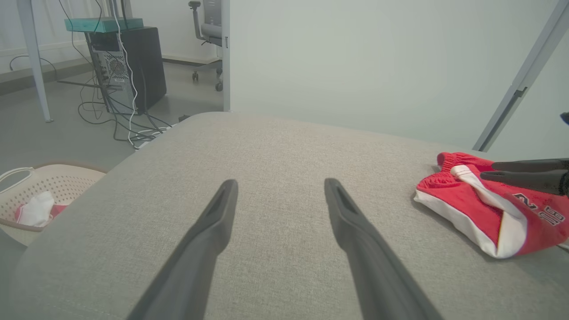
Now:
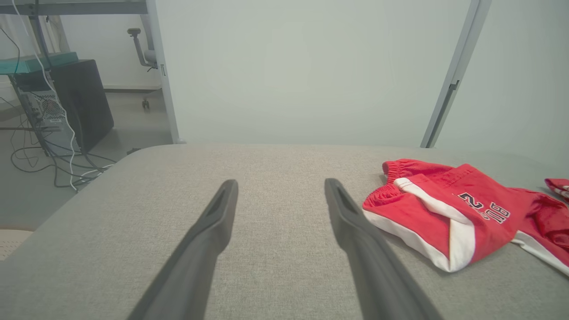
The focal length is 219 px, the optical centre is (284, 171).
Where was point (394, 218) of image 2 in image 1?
[448, 200]
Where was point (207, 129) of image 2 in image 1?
[257, 104]
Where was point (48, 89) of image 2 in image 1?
[117, 50]
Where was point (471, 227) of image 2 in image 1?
[523, 222]
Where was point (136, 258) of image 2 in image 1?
[211, 195]
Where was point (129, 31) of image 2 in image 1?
[190, 3]
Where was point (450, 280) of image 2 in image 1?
[494, 266]
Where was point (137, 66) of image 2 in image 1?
[192, 38]
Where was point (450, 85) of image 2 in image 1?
[516, 91]
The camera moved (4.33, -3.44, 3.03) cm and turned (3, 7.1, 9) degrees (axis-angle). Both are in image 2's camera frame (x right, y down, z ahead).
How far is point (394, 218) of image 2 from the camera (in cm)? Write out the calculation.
Same point in image 1: (448, 200)
Lens distortion: small
Without the rotation = (448, 200) rotated by (-3, -7.1, -9) degrees = (413, 187)
Disparity in y = 187 − 218 = -31 px
Pixels from centre = 187 − 171 = 16 px
Depth = (focal length × move down − pixels from centre × move ahead) / disparity = (219 × (-3.44) − 16 × 3.03) / (-31) = (-753.36 − 48.48) / (-31) = -801.84 / (-31) = 25.9 cm
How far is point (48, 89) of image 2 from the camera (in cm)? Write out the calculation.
Same point in image 1: (117, 50)
Lens distortion: too large to triangulate
Depth ≈ 101.4 cm
